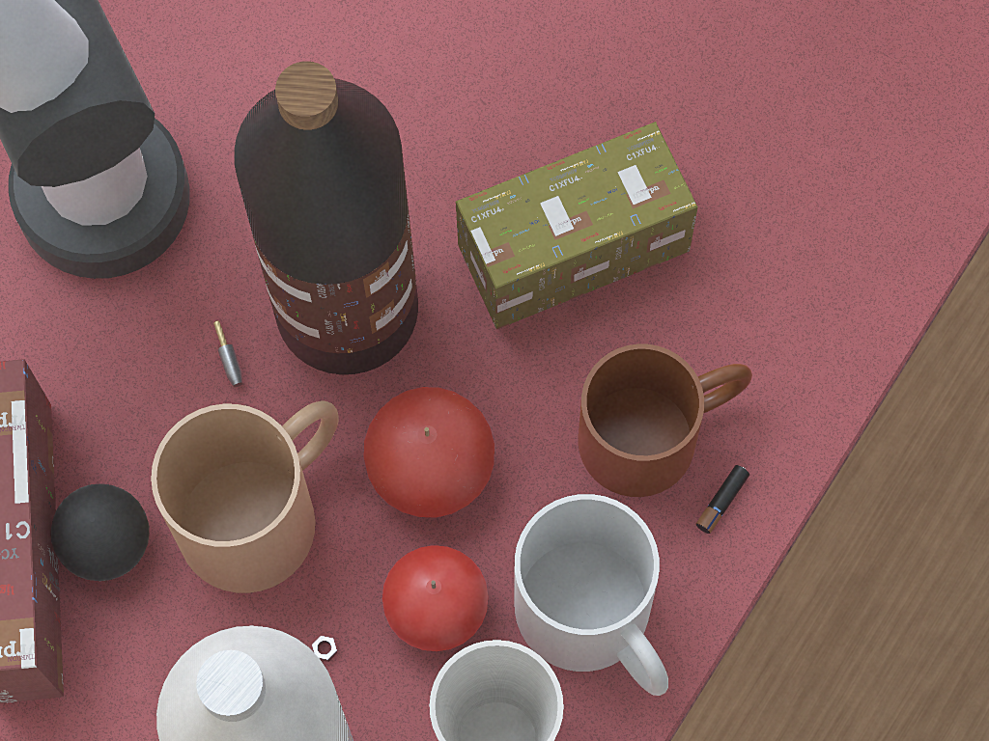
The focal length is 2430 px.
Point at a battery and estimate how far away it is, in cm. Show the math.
Pixel: (722, 499)
Opposite edges: (701, 530), (743, 468)
Apparent size = √((743 − 701)² + (530 − 468)²) = 75 px
Actual size ≈ 4.6 cm
Distance from the camera = focal length × actual size / apparent size = 2430 × 4.6 / 75 = 149.0 cm
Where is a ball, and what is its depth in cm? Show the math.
Pixel: (99, 532)
Opposite edges: (65, 566), (134, 497)
Apparent size = √((134 − 65)² + (566 − 497)²) = 98 px
Actual size ≈ 5.6 cm
Distance from the camera = focal length × actual size / apparent size = 2430 × 5.6 / 98 = 138.9 cm
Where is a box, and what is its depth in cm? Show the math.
Pixel: (576, 225)
Opposite edges: (468, 268), (684, 181)
Apparent size = √((684 − 468)² + (268 − 181)²) = 233 px
Actual size ≈ 14.0 cm
Distance from the camera = focal length × actual size / apparent size = 2430 × 14.0 / 233 = 146.0 cm
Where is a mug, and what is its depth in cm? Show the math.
Pixel: (240, 492)
Opposite edges: (155, 497), (309, 497)
Apparent size = 309 − 155 = 154 px
Actual size ≈ 8.7 cm
Distance from the camera = focal length × actual size / apparent size = 2430 × 8.7 / 154 = 137.3 cm
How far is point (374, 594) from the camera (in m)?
1.434
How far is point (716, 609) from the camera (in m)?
1.429
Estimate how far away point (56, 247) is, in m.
1.468
